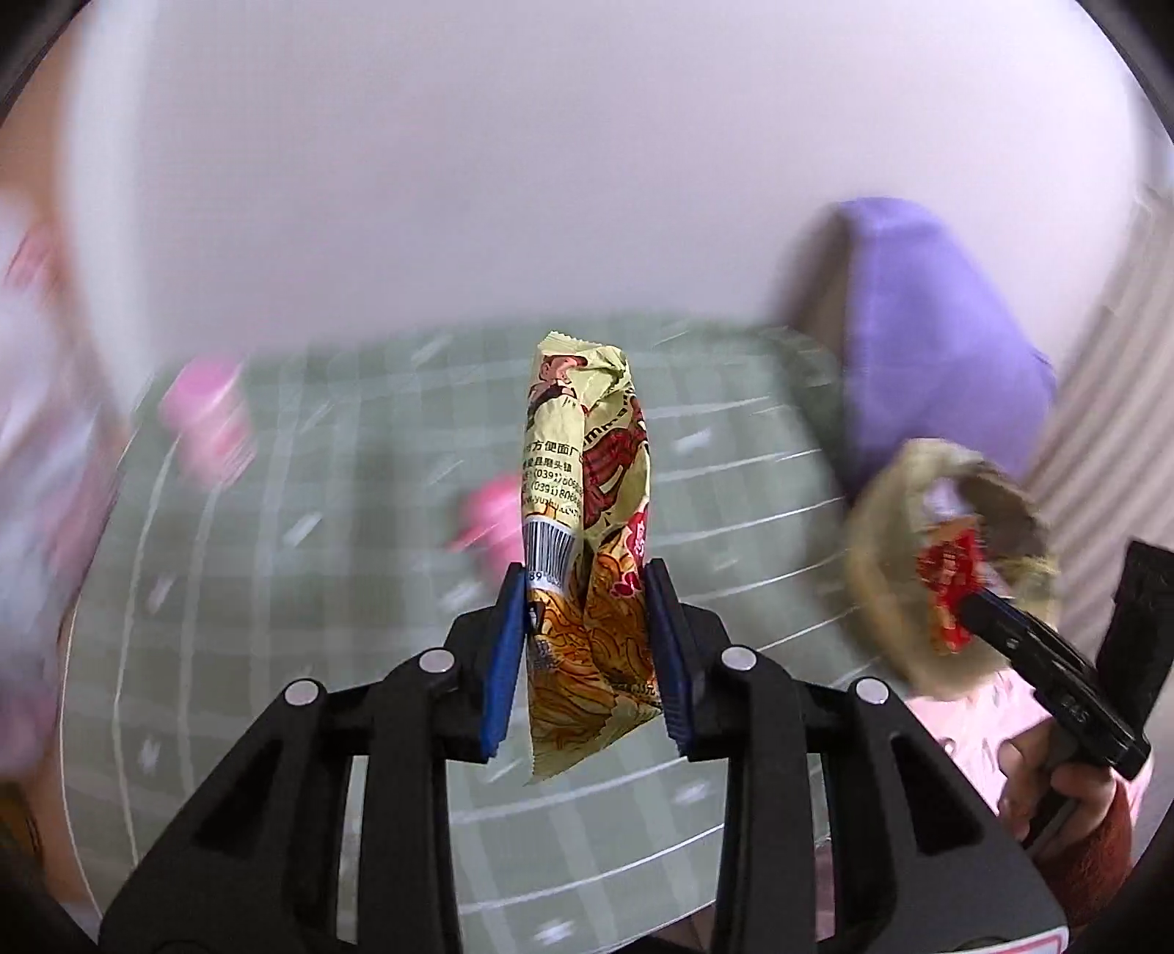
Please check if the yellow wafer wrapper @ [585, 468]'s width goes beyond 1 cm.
yes

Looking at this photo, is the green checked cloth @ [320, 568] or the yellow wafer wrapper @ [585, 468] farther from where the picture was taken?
Looks like the green checked cloth.

